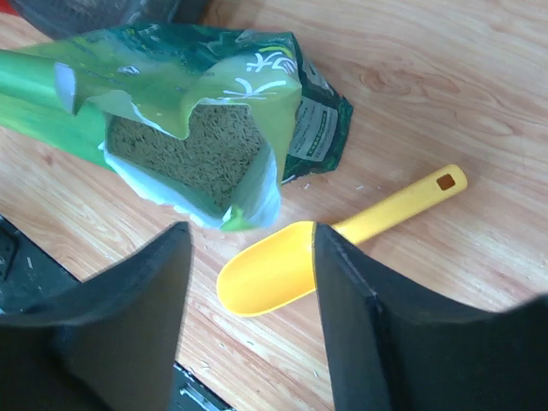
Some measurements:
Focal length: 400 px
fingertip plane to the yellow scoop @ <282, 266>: 90 millimeters
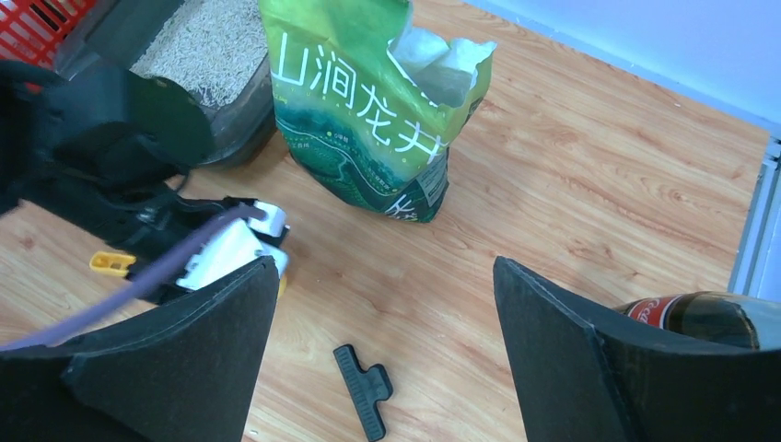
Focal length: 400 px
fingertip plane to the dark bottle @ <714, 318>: 32 millimeters
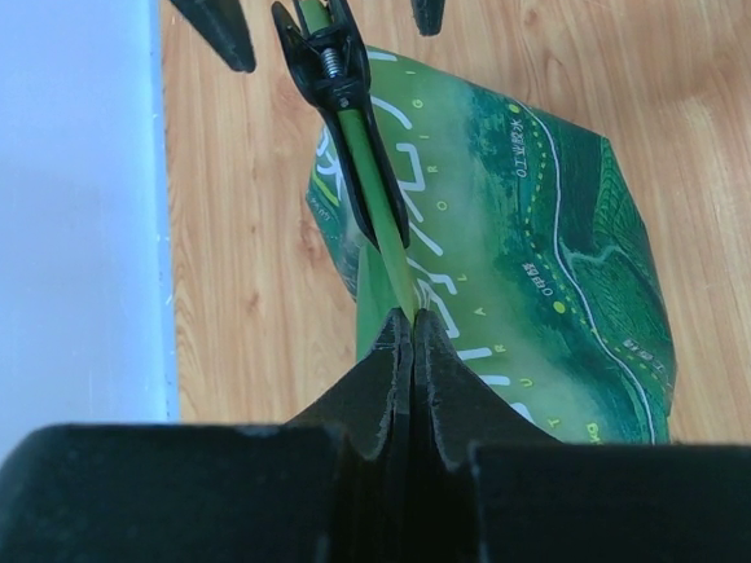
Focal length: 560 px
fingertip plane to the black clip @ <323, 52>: 66 millimeters
